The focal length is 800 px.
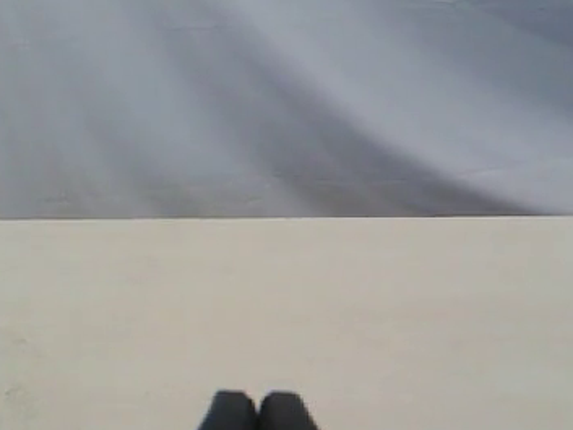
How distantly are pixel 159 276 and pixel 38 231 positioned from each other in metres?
0.157

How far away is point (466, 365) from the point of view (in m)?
0.494

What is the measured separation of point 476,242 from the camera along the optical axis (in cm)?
64.5

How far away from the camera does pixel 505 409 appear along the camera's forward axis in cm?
45.5

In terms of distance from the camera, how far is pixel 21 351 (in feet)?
1.731

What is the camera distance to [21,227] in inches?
28.16

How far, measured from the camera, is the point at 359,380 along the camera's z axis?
48.3 centimetres

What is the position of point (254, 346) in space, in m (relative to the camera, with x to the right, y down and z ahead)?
(-0.021, 0.086, 0.520)

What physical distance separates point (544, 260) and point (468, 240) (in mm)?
61

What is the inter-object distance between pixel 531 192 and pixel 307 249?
66.0cm

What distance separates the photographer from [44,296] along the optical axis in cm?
59.7

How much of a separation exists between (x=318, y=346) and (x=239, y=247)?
16.2 cm

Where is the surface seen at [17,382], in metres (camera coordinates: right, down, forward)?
(-0.170, 0.106, 0.494)

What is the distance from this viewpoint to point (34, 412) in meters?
0.466

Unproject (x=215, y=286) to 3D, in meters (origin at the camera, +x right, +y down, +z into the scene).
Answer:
(-0.054, 0.054, 0.598)

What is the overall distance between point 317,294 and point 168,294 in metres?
0.111

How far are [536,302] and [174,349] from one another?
0.248m

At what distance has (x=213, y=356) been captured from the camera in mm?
512
